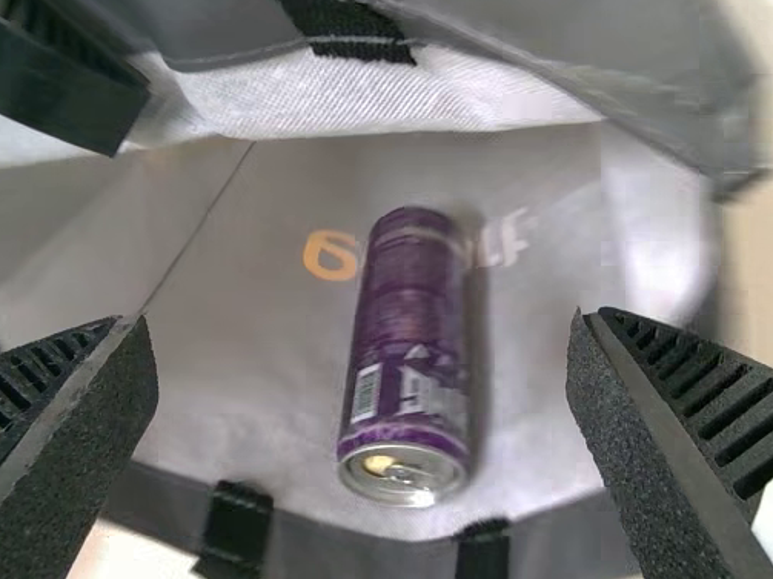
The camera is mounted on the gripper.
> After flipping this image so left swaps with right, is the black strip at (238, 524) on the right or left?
Right
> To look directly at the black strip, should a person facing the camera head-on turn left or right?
Right
